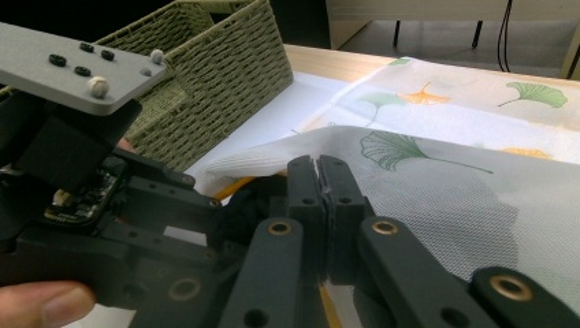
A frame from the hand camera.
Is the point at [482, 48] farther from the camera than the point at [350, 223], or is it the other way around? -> The point at [482, 48].
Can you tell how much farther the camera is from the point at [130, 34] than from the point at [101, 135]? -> 409 mm.
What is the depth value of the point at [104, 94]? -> 71 mm.
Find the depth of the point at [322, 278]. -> 101 mm.
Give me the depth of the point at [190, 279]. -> 70 mm.
